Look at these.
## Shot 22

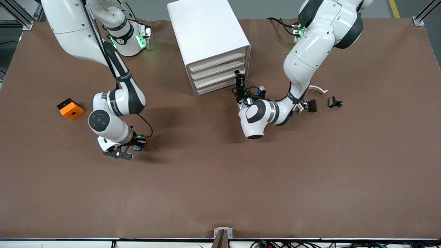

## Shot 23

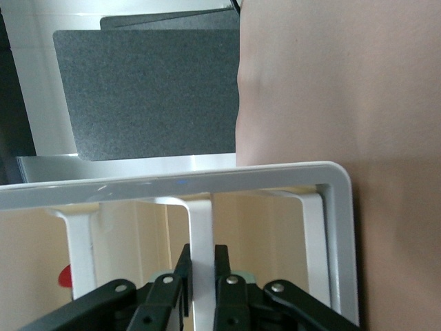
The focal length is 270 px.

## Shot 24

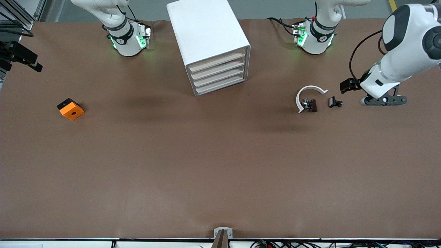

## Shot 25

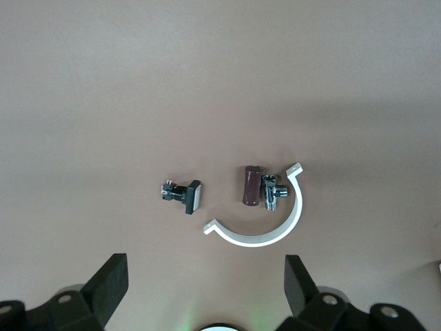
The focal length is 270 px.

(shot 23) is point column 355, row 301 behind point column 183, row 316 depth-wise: yes
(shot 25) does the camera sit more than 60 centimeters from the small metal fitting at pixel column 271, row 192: no
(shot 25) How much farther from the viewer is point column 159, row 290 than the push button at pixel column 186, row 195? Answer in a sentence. Behind the push button at pixel column 186, row 195, at a greater camera distance, sits point column 159, row 290, by 10.8 centimeters.
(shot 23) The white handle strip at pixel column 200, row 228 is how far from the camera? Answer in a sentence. From where the picture was taken, the white handle strip at pixel column 200, row 228 is about 13.8 centimeters away.
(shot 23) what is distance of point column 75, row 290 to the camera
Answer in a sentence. The distance between the lens and point column 75, row 290 is 14.3 centimeters.
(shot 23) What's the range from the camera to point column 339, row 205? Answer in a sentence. The depth at point column 339, row 205 is 15.2 centimeters.
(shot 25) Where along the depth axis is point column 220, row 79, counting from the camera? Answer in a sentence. The z-distance from the camera to point column 220, row 79 is 39.8 centimeters.
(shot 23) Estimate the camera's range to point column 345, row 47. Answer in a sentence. Point column 345, row 47 is at a depth of 15.9 centimeters.
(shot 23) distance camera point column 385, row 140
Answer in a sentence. From the lens, point column 385, row 140 is about 13.1 centimeters away.
